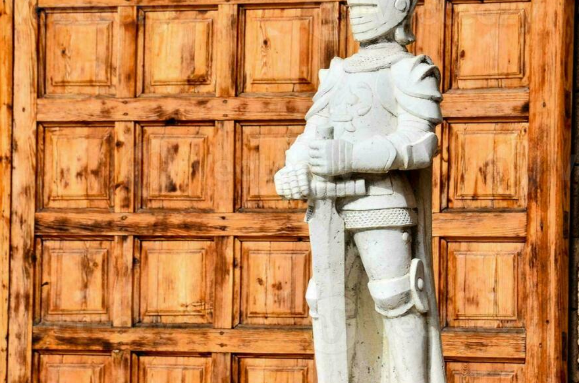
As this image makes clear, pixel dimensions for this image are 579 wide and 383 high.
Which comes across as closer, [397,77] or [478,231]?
[397,77]

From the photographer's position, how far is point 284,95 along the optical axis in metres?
16.5

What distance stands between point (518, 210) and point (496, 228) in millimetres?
130

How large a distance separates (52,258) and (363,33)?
5.52m

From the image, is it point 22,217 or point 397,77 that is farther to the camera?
point 22,217

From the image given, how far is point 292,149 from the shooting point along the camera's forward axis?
11580mm

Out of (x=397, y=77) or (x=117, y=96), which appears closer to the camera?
(x=397, y=77)

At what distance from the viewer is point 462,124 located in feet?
52.7

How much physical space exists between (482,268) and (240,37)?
1795mm

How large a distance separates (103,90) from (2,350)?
4.50 ft

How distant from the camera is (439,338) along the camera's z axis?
38.6ft

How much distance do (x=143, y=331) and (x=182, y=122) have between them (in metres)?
1.05

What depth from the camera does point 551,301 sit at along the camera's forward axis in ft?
51.0

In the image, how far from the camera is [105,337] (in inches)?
657

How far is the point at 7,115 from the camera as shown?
56.4ft

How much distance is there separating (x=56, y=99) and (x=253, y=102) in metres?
1.16

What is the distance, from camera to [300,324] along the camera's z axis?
16.2 metres

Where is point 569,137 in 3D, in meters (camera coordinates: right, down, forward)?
(1.27, -0.25, 15.73)

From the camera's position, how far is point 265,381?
53.4 feet

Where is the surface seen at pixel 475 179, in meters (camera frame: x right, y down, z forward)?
(0.86, -0.06, 15.97)

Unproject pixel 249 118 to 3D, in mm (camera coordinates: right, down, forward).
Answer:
(-192, -350, 16553)
